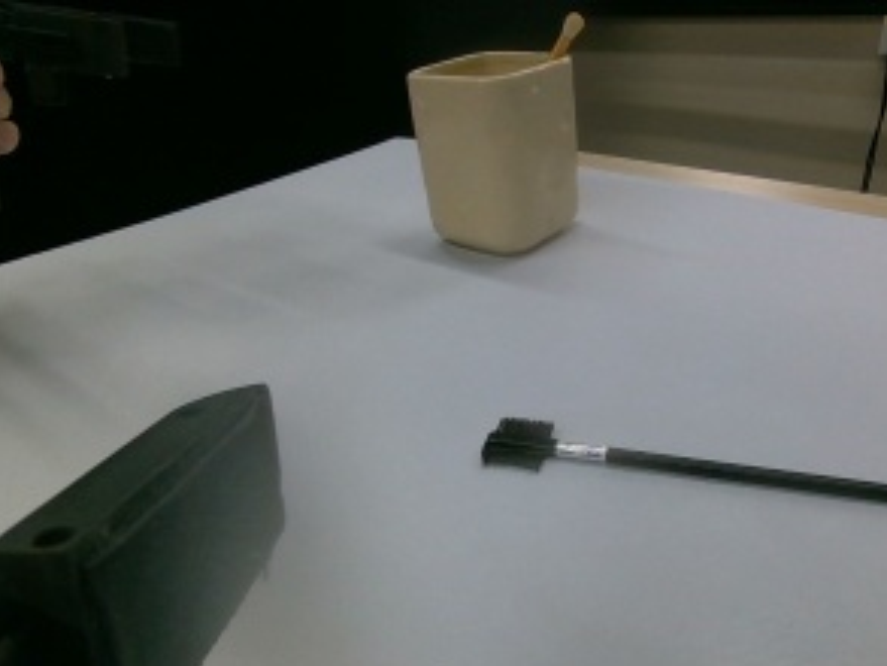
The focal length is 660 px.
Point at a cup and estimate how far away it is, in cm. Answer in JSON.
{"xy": [491, 98], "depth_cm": 36.6}
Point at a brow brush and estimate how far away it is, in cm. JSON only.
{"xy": [522, 446], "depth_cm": 26.3}
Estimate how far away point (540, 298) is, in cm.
37.4
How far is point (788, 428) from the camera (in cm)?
26.3
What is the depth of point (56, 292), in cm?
43.8
